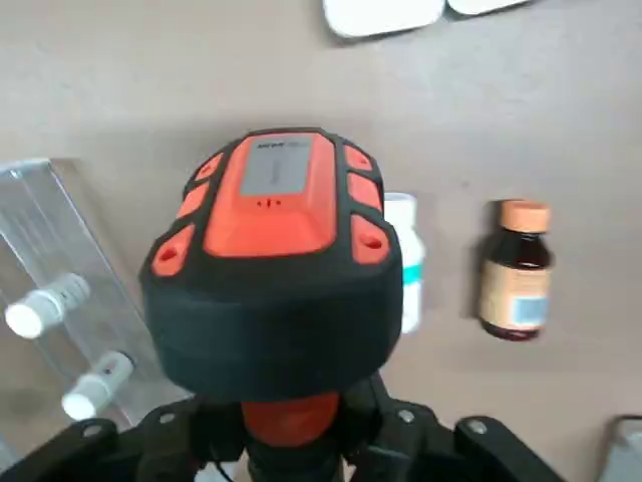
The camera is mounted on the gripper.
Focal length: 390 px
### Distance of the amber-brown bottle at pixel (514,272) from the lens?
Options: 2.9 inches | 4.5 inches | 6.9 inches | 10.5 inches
10.5 inches

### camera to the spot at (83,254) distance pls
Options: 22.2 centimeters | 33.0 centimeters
33.0 centimeters

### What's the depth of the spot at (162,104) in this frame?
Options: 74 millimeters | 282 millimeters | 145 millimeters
282 millimeters

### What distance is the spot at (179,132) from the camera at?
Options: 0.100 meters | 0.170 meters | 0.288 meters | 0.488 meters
0.288 meters

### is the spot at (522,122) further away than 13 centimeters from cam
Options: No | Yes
Yes

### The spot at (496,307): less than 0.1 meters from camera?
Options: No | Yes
No

